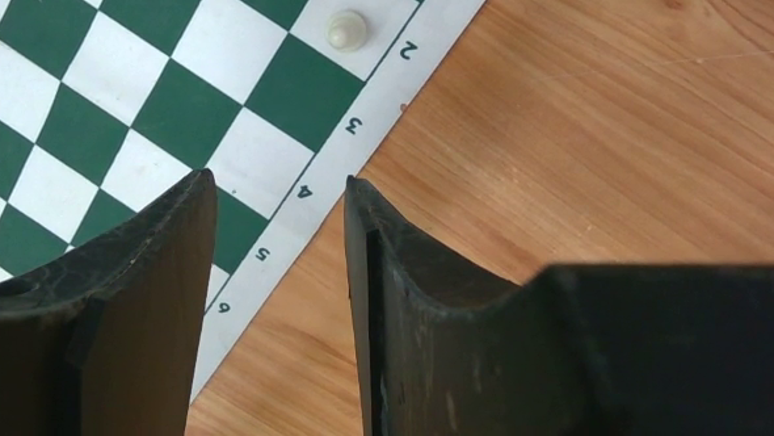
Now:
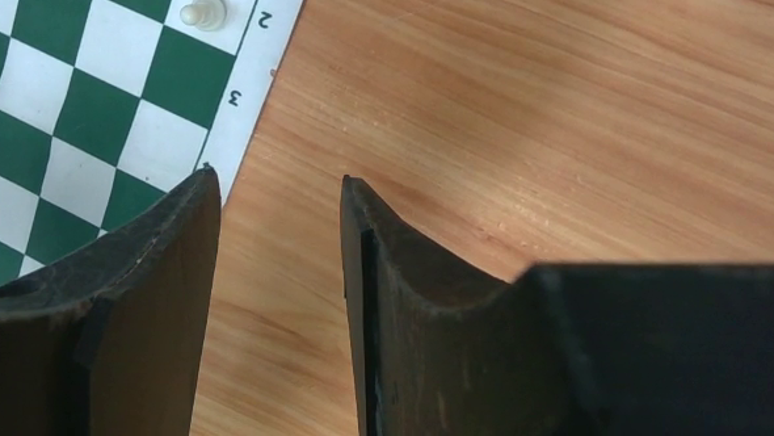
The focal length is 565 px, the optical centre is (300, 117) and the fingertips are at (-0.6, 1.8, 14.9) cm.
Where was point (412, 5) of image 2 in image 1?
[574, 67]
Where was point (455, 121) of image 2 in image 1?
[586, 190]
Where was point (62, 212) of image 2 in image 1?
[124, 208]
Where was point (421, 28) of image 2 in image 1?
[577, 91]
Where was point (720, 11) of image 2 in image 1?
out of view
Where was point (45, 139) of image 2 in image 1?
[119, 129]
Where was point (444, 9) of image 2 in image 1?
[606, 77]
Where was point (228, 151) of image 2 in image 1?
[332, 179]
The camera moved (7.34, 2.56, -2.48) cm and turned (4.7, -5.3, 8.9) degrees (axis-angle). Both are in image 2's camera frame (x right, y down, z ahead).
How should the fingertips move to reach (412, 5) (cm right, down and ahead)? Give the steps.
Match in image 1: (574, 67)
Lens distortion: small
Corrected for the turn = (574, 67) rotated by (-4.7, 5.3, -8.9) degrees = (631, 64)
Shift in x = 631 − 412 = 219 px
Pixels from centre = 631 − 300 = 331 px
Depth = (focal length × move right − pixels from centre × move ahead) / shift = (565 × 7.34 − 331 × (-2.48)) / 219 = (4147.1 − (-820.88)) / 219 = 4967.98 / 219 = 22.7 cm
Right of the camera = (x − centre x) × depth / focal length = (412 − 300) × 22.7 / 565 = 4.5 cm
Down from the camera = (y − centre y) × depth / focal length = (5 − 117) × 22.7 / 565 = -4.5 cm
Offset = (right, down, depth) − fingertips = (4.5, -4.5, 22.7) − (-0.6, 1.8, 14.9) = (5.1, -6.3, 7.8) cm
Would the fingertips close on that exact spot? no
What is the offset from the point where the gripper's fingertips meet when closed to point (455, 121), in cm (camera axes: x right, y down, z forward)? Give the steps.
Match in image 1: (586, 190)
Lens distortion: small
Corrected for the turn = (586, 190) rotated by (-4.7, 5.3, -8.9) degrees = (671, 190)
Shift in x = 671 − 455 = 216 px
Pixels from centre = 671 − 300 = 371 px
Depth = (focal length × move right − pixels from centre × move ahead) / shift = (565 × 7.34 − 371 × (-2.48)) / 216 = (4147.1 − (-920.08)) / 216 = 5067.18 / 216 = 23.5 cm
Right of the camera = (x − centre x) × depth / focal length = (455 − 300) × 23.5 / 565 = 6.4 cm
Down from the camera = (y − centre y) × depth / focal length = (121 − 117) × 23.5 / 565 = 0.2 cm
Offset = (right, down, depth) − fingertips = (6.4, 0.2, 23.5) − (-0.6, 1.8, 14.9) = (7.0, -1.6, 8.6) cm
Would the fingertips close on that exact spot? no
